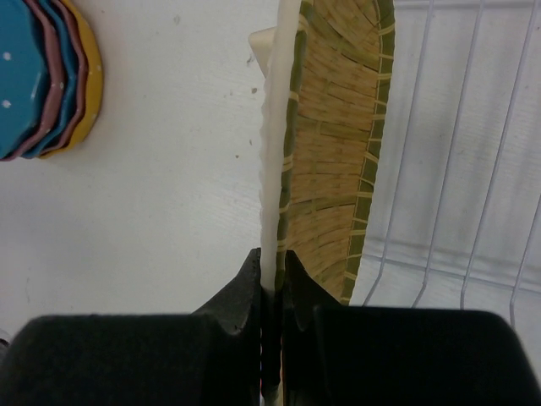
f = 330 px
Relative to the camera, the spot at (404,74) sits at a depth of 0.263 m.
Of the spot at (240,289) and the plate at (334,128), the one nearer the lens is the spot at (240,289).
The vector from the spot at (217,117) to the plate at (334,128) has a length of 0.169 m.
